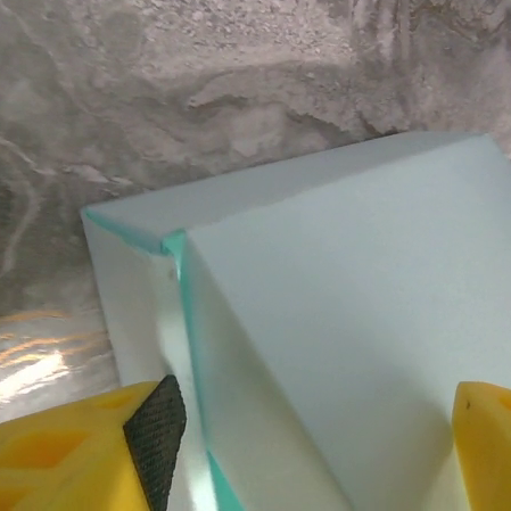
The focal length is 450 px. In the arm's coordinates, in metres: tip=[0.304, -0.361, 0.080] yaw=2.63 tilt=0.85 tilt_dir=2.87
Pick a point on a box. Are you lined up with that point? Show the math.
Box: pixel (393, 306)
Where the gripper would land if lowered vertically: (313, 406)
Gap right in the picture ≈ 0.024 m
Gap up in the picture ≈ 0.016 m
Picture right, in the arm's axes = (cos(yaw), sin(yaw)) = (cos(2.63), sin(2.63)) = (-0.872, 0.490)
Picture up, in the arm's axes = (-sin(yaw), cos(yaw)) = (-0.490, -0.872)
Move = gap right × picture right + gap up × picture up = 0.024 × (-0.872, 0.490) + 0.016 × (-0.490, -0.872) = (-0.029, -0.002) m
Target = tip + move = (0.304, -0.361) + (-0.029, -0.002) = (0.275, -0.363) m
Distance to move = √((-0.029)² + (-0.002)²) = 0.029 m
Lined up (within 0.02 m)? 0.029 ≥ 0.02, so no
